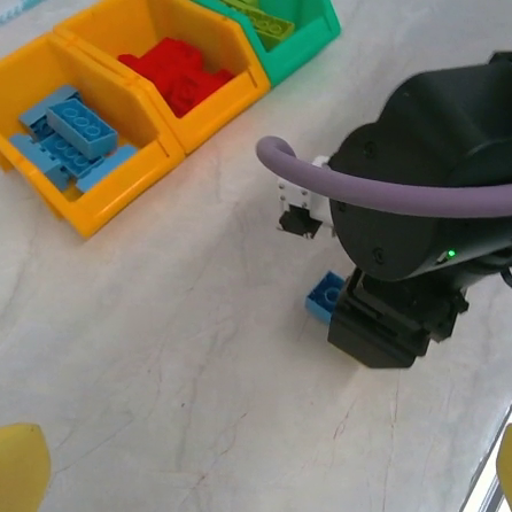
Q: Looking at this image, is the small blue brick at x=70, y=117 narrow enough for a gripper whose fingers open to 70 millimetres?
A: yes
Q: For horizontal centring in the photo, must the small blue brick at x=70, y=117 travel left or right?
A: right
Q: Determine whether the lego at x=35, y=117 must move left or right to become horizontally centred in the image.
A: right
